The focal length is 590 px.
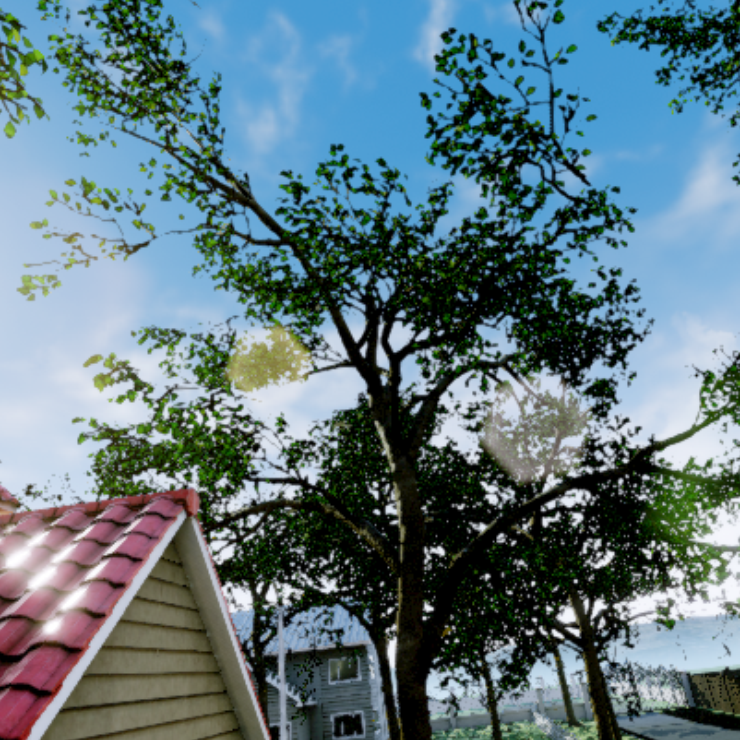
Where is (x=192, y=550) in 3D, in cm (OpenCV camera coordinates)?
(-223, 230, 743)

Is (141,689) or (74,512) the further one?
(74,512)

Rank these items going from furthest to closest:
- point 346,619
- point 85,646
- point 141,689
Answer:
1. point 346,619
2. point 141,689
3. point 85,646

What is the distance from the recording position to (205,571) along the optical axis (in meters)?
7.54

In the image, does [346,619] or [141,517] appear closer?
[141,517]

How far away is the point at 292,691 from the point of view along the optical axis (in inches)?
1320

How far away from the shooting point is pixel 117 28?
9.21m

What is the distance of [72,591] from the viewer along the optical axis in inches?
221

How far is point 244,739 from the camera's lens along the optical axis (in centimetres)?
853

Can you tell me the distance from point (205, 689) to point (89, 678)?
2.65 meters

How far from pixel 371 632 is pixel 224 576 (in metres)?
6.94

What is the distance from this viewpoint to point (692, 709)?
40235mm

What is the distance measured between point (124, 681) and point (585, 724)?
4337 centimetres

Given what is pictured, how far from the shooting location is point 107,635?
517cm

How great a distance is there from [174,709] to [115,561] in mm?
2171

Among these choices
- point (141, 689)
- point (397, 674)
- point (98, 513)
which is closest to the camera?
point (141, 689)

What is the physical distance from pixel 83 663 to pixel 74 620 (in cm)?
40

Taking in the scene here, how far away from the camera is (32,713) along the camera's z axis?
4.18 meters

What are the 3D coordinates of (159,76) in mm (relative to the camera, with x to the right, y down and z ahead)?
(-3528, -4916, 10256)

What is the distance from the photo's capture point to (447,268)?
25.0 ft

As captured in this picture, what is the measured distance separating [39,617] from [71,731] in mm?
1004

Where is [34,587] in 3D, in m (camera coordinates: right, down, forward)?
(-3.20, 2.09, 5.63)

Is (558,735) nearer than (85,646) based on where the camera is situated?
No
